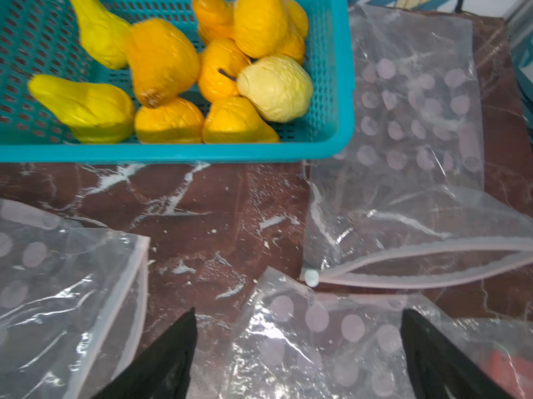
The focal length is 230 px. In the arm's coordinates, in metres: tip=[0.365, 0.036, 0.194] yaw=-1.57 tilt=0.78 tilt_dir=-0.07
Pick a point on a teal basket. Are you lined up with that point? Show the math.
Teal basket: pixel (27, 28)
Spot straight below the gripper: (288, 289)
Gap right in the image ≈ -0.293 m
Gap up in the image ≈ 0.250 m
Image right, in the arm's axes = (cos(yaw), sin(yaw)) = (cos(-1.57), sin(-1.57)) = (0.001, -1.000)
Image up, in the arm's axes = (-sin(yaw), cos(yaw)) = (1.000, 0.001)
Move = gap right × image right + gap up × image up = -0.293 × (0.001, -1.000) + 0.250 × (1.000, 0.001) = (0.250, 0.293) m
New position = tip + move = (0.365, 0.036) + (0.250, 0.293) = (0.615, 0.329) m
Length of the move = √(0.250² + 0.293²) = 0.385 m
Lined up (within 0.02 m)? 0.385 ≥ 0.02, so no
